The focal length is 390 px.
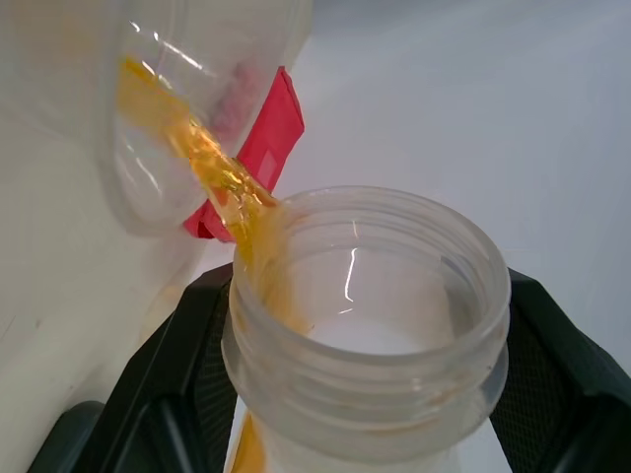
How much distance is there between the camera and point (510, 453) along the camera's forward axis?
0.07 metres

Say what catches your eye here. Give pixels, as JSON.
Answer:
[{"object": "orange liquid", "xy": [213, 168]}]

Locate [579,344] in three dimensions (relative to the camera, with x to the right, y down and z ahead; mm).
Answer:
(46, 18, 65)

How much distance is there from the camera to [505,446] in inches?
2.83

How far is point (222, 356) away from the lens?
0.07m

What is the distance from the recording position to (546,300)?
73mm

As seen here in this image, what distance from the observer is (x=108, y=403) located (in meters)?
0.06

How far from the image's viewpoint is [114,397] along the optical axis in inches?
2.38

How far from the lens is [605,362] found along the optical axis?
0.06 metres

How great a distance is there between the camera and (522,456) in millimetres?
69
